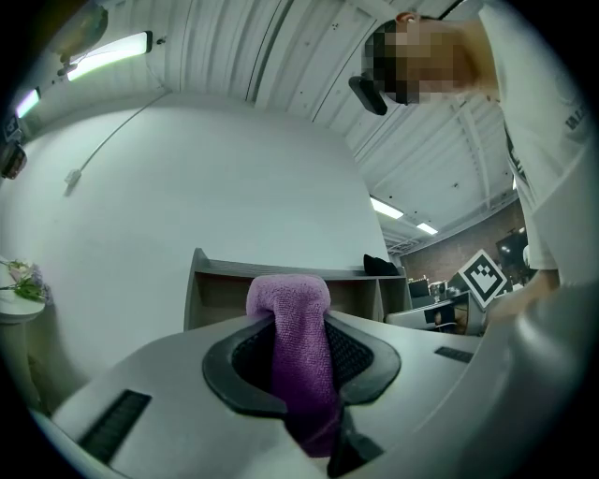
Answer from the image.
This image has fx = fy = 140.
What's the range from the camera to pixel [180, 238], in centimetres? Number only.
41.6
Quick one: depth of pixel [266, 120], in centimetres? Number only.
93.5
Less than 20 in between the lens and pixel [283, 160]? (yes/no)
no
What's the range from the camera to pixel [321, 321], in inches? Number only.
3.8
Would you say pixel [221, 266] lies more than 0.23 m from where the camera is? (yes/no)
yes
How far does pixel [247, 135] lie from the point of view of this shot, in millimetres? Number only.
770
